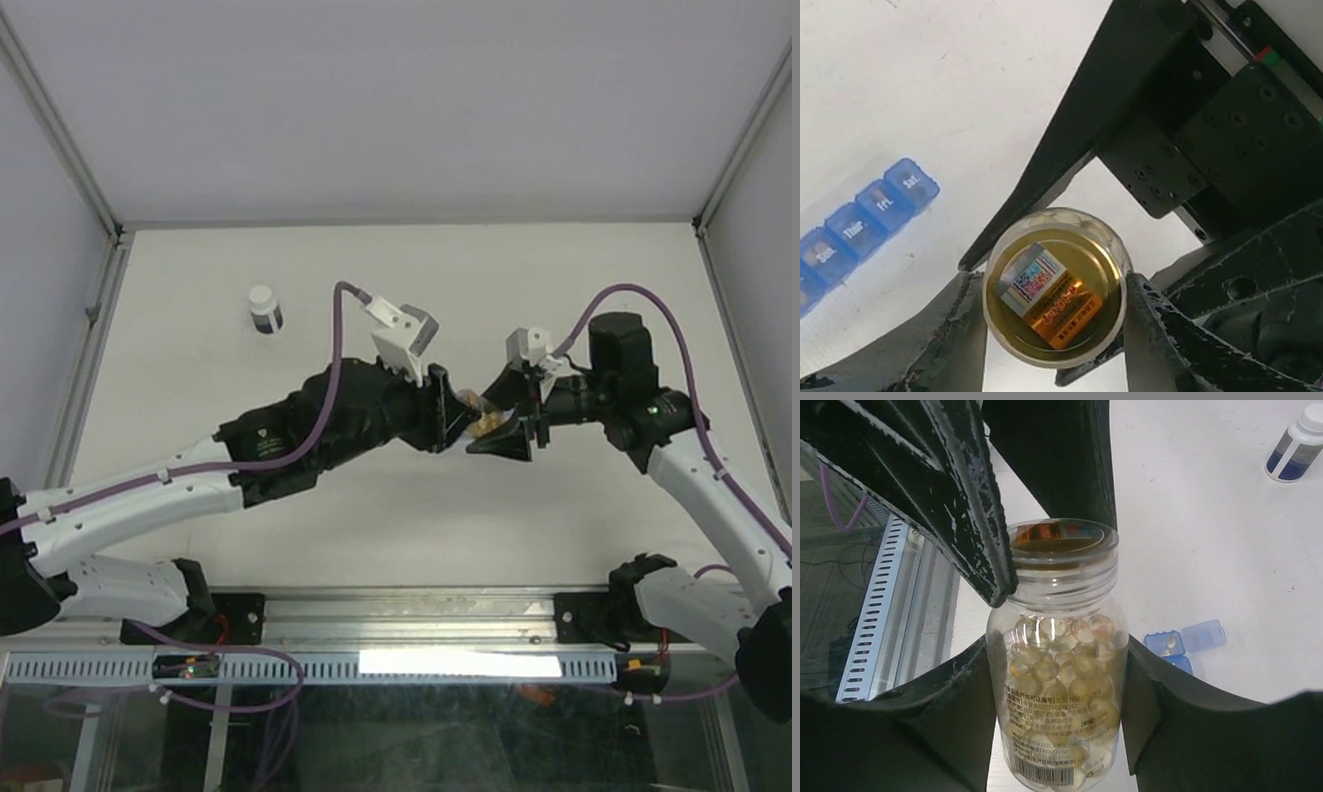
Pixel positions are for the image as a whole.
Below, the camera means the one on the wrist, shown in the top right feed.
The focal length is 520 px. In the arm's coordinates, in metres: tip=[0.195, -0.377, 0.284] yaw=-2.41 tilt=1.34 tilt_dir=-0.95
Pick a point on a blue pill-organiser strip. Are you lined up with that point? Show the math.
Blue pill-organiser strip: pixel (833, 244)
Where the gripper would land if lowered vertically: (1057, 283)
Offset right in the image ≈ -0.063 m
Offset up in the image ≈ 0.090 m
Image right, in the arm's axes = (cos(yaw), sin(yaw)) = (cos(-2.41), sin(-2.41)) = (-0.744, -0.668)
Image up, in the arm's axes = (-sin(yaw), cos(yaw)) = (0.668, -0.744)
Move = offset right · image right + offset up · image up = -0.063 · (-0.744, -0.668) + 0.090 · (0.668, -0.744) = (0.107, -0.025) m
New position = tip + move = (0.195, -0.377) + (0.107, -0.025) = (0.302, -0.402) m
Length of the move = √(0.107² + (-0.025)²) = 0.110 m
Lined up (within 0.02 m)? 0.110 ≥ 0.02, so no
